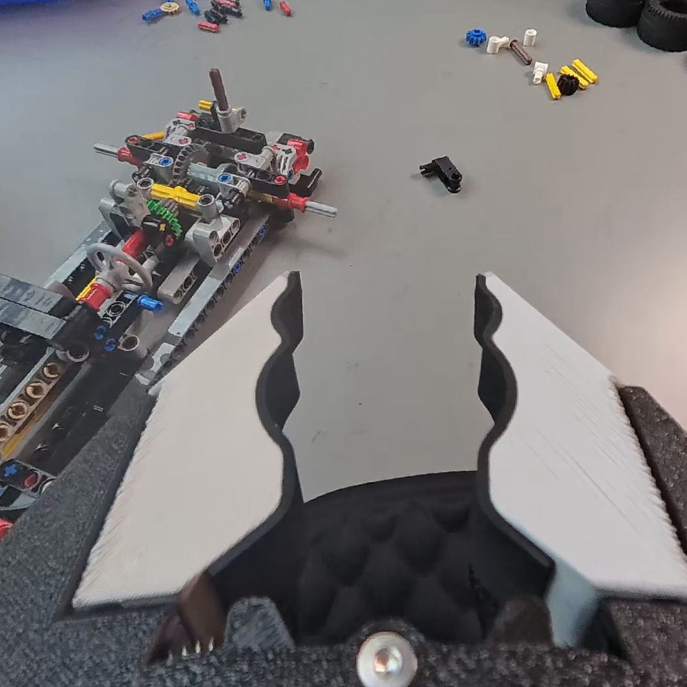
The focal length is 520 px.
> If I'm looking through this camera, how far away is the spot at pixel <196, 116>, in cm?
28.4 cm
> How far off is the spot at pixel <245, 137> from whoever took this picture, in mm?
260 mm
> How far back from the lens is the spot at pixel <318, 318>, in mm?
234 mm
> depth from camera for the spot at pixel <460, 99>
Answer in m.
0.315 m
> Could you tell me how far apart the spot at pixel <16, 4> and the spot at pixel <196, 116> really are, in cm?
23.8 cm
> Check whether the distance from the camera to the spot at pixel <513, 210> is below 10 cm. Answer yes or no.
no
